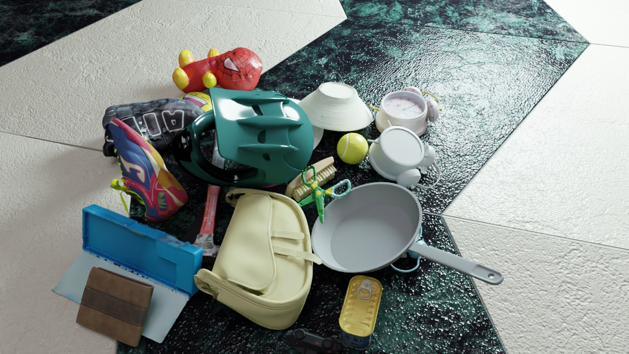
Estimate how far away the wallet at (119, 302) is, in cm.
73.3
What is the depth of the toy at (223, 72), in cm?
111.5
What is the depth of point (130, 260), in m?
0.754
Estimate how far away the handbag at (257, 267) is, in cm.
75.9
